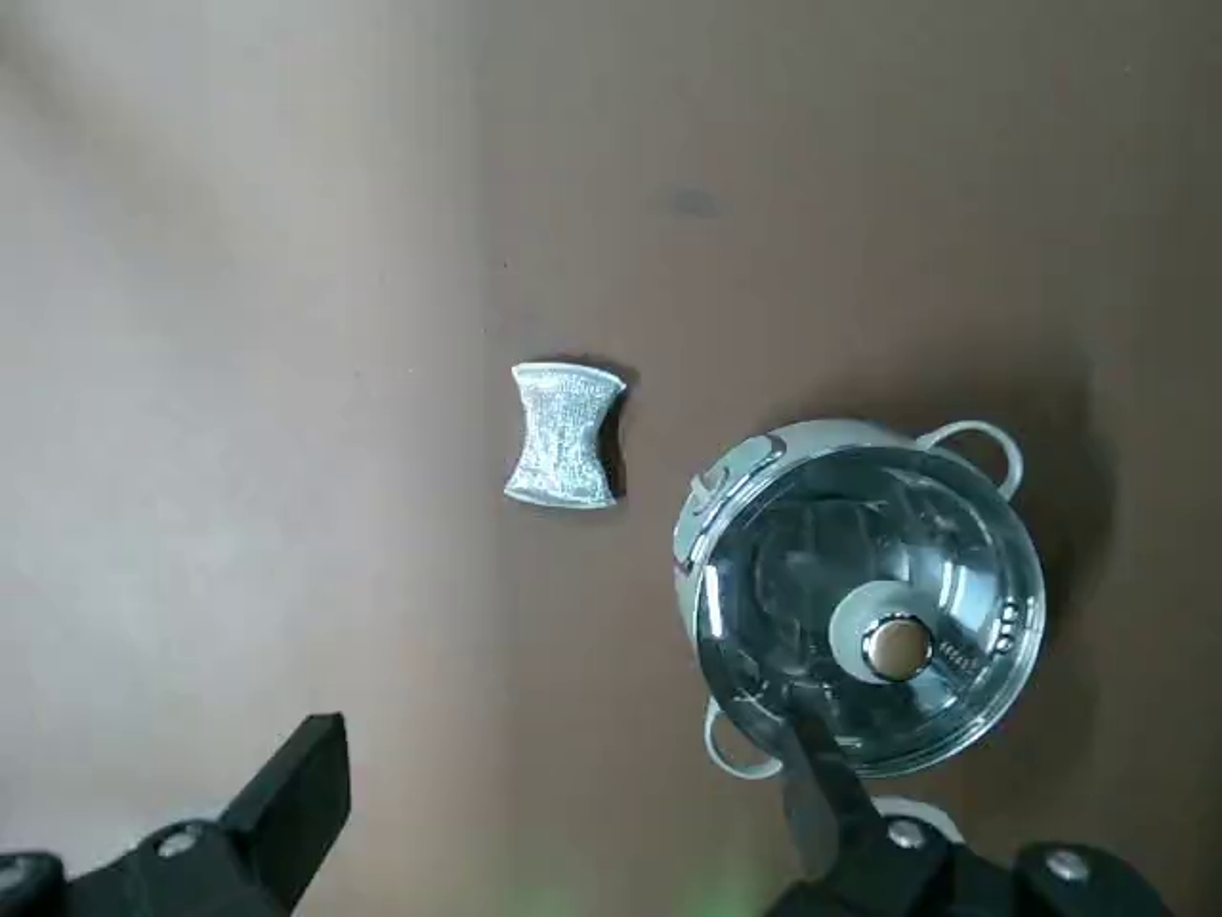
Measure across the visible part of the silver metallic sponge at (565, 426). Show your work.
Physical size ≈ 11.9 cm
Endpoints: (559, 507), (570, 364)
Size in pixels = √((570 − 559)² + (507 − 364)²) = 143 px
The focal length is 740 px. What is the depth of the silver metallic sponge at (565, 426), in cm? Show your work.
Depth = focal length × physical size / size in pixels = 740 × 11.9 / 143 = 61.6 cm
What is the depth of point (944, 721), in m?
0.528
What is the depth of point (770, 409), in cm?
61.7
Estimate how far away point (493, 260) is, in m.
0.603
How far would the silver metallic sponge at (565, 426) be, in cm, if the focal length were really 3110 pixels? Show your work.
Depth = focal length × physical size / size in pixels = 3110 × 11.9 / 143 = 258.8 cm
